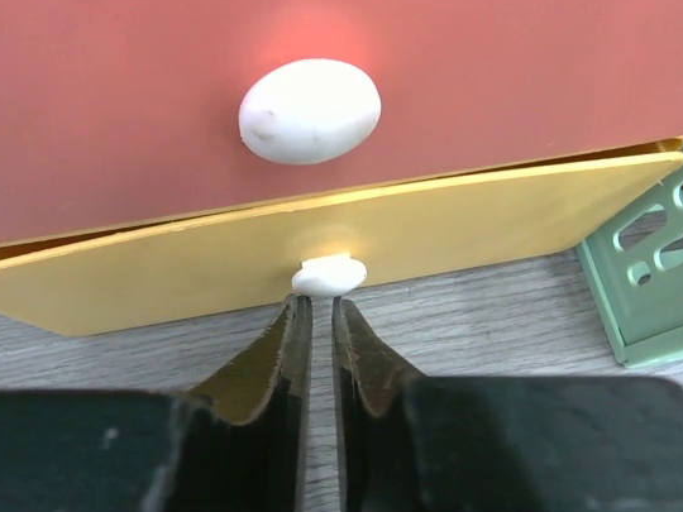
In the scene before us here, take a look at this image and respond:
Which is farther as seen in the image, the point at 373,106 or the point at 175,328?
the point at 175,328

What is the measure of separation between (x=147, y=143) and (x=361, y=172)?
0.040 metres

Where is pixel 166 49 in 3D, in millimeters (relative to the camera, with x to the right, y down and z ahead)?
(-23, -27, 64)

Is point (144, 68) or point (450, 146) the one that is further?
point (450, 146)

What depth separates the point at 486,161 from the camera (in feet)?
0.334

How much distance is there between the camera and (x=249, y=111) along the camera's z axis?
0.070m

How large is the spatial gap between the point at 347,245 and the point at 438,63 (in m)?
0.064

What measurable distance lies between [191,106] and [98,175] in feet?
0.079

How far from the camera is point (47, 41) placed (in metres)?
0.060

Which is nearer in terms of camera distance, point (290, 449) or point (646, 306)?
point (290, 449)

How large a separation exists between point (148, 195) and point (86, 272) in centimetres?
3.5

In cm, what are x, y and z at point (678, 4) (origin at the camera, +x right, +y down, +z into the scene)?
(4.9, -3.6, 7.1)

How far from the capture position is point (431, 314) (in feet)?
0.592

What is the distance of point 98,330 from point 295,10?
136mm

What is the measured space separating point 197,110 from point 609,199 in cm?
11.1

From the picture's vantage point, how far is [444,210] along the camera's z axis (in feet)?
0.391

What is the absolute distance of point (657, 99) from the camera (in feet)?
0.301

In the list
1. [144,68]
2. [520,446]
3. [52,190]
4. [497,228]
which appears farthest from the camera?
[497,228]

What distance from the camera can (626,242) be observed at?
186mm

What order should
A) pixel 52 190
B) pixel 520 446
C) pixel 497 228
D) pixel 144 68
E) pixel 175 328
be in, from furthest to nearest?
pixel 175 328
pixel 497 228
pixel 52 190
pixel 144 68
pixel 520 446

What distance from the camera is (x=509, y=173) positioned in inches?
4.25

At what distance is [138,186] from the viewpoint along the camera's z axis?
0.293ft

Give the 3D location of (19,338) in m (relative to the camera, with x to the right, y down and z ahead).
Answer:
(-0.117, 0.030, 0.177)
